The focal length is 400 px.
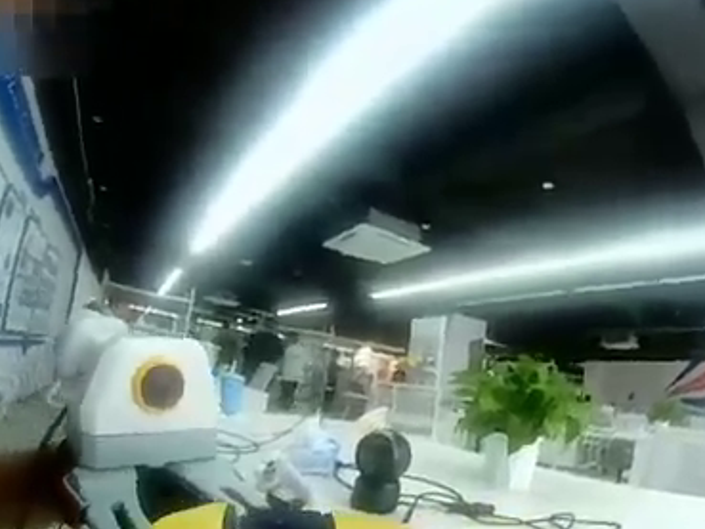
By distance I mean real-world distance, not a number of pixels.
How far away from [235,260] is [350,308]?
1686 millimetres

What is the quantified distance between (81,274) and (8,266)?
2.52 meters

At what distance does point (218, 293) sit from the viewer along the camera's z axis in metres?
5.21

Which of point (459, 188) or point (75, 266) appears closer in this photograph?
point (459, 188)

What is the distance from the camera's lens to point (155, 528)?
2.82 inches

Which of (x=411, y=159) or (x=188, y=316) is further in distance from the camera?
(x=188, y=316)

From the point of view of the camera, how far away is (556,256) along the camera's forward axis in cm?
389.7

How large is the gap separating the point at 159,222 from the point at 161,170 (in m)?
1.25

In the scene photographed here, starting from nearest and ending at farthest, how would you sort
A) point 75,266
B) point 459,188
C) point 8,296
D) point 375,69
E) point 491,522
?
point 491,522
point 375,69
point 8,296
point 459,188
point 75,266

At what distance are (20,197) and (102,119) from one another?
933 millimetres

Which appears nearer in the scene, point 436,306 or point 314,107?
point 314,107

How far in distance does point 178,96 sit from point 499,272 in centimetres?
361.7

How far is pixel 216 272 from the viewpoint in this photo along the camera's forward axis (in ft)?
17.34

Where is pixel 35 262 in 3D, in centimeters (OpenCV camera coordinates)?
(-278.2, -10.4, 278.4)

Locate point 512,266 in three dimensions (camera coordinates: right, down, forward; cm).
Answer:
(178.4, -1.5, 424.5)

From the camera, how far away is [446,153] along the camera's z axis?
9.647 feet

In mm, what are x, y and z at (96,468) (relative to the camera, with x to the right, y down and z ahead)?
(-114, 91, 138)

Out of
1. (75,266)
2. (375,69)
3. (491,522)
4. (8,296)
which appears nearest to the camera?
(491,522)

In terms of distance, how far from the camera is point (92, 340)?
6.22 inches

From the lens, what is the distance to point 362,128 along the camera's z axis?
2.82m

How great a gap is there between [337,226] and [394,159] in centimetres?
127.0

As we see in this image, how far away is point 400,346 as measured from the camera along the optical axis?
16.788 ft

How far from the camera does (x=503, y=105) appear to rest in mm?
2355
